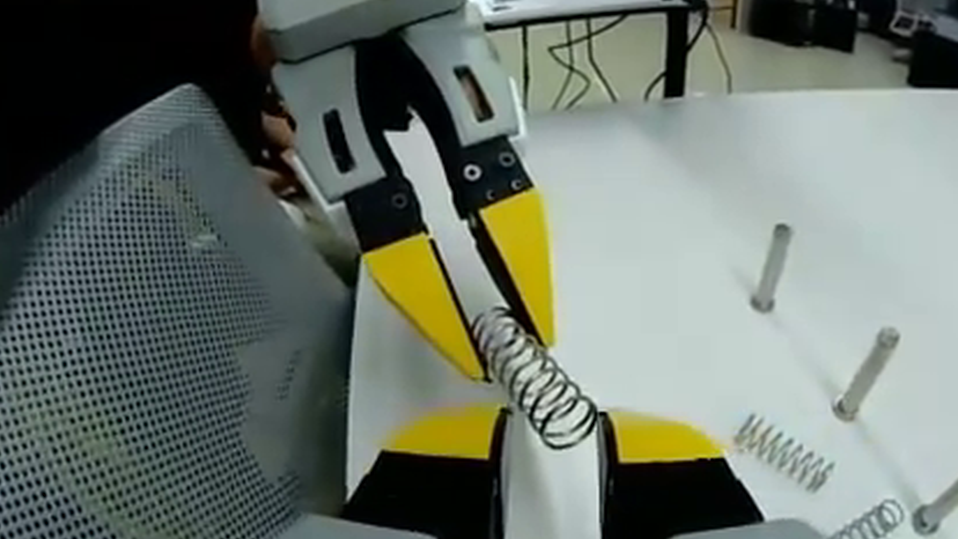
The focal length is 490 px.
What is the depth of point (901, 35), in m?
3.646
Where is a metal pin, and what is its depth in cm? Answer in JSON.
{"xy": [845, 408], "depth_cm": 20.3}
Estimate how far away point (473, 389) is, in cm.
24.0
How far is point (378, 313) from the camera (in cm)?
29.0
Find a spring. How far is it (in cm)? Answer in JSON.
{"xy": [533, 380], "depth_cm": 12.7}
